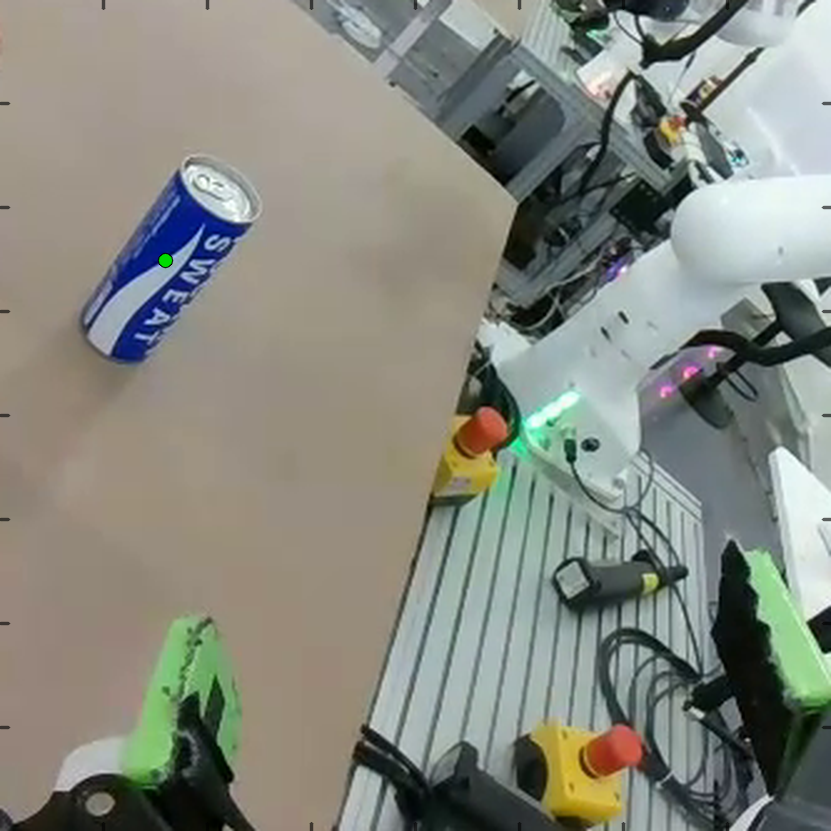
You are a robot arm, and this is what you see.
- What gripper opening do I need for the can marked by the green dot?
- ~50 mm
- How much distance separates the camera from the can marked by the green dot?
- ~487 mm
